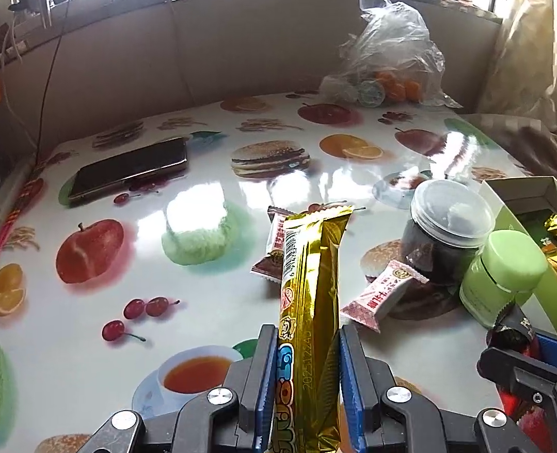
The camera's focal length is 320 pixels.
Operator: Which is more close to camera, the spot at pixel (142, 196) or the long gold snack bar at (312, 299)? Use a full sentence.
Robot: Between the spot at pixel (142, 196) and the long gold snack bar at (312, 299), the one that comes first in depth is the long gold snack bar at (312, 299).
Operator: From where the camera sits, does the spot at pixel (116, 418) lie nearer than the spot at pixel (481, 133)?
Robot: yes
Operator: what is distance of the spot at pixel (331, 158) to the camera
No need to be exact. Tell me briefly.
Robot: The spot at pixel (331, 158) sits 37 cm from the camera.
